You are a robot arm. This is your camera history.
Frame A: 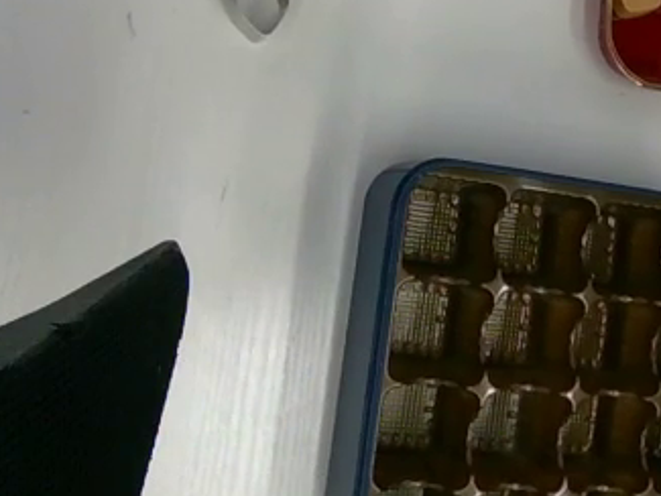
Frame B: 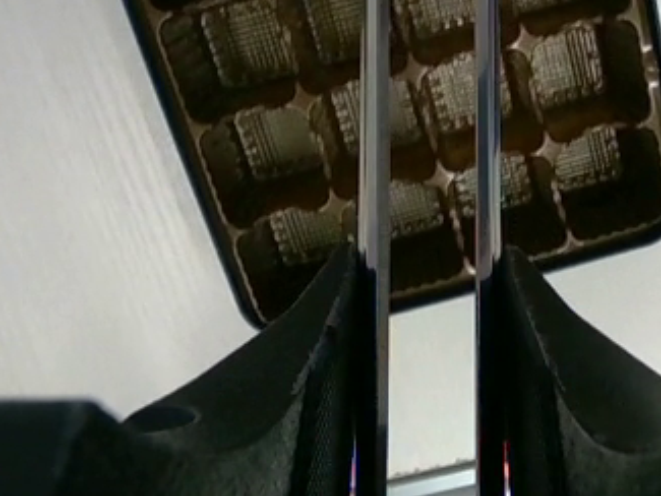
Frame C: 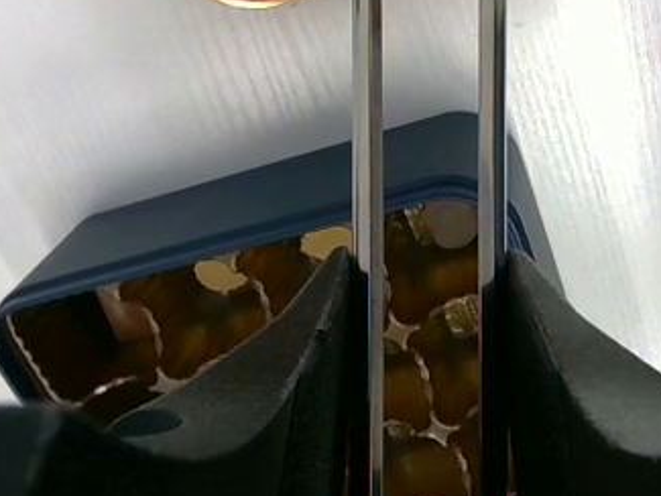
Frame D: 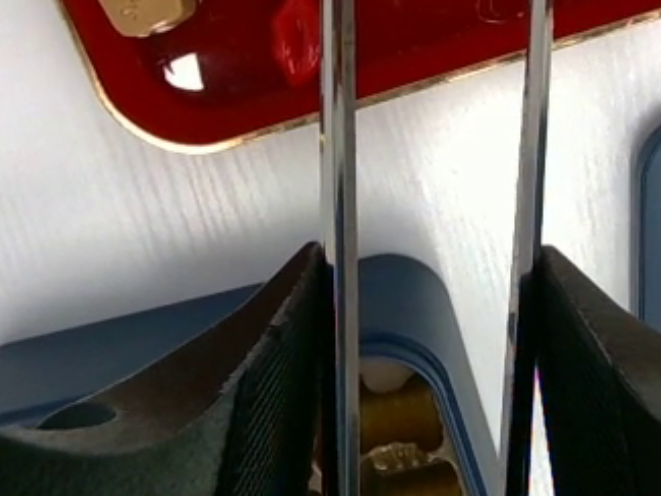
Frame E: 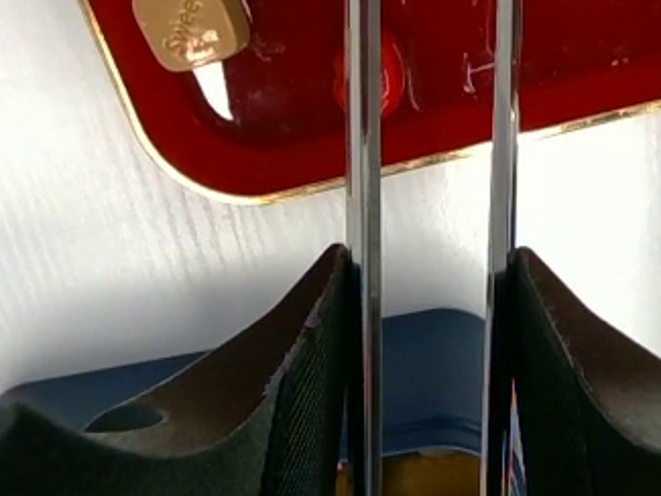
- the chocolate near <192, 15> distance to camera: 20.9 centimetres
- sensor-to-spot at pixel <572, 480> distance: 7.2 centimetres
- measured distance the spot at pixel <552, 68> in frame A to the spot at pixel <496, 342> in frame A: 13.7 centimetres
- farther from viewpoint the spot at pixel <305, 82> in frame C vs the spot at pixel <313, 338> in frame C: the spot at pixel <305, 82> in frame C
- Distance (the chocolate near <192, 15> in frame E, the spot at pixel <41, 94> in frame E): 5.9 centimetres
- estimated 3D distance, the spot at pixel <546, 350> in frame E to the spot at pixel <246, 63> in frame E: 15.3 centimetres
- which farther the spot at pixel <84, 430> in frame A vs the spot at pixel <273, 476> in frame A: the spot at pixel <273, 476> in frame A
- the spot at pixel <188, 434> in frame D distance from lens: 6.8 centimetres
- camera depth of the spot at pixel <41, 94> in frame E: 24.1 centimetres
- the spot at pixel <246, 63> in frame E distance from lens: 22.6 centimetres
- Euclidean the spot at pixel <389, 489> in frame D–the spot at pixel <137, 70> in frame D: 17.6 centimetres
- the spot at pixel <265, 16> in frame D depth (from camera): 25.0 centimetres
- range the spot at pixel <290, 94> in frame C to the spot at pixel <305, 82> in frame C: 0.8 centimetres
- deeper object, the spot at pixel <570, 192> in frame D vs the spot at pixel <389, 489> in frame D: the spot at pixel <389, 489> in frame D
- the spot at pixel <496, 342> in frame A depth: 37.6 centimetres
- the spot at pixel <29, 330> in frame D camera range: 31.5 centimetres
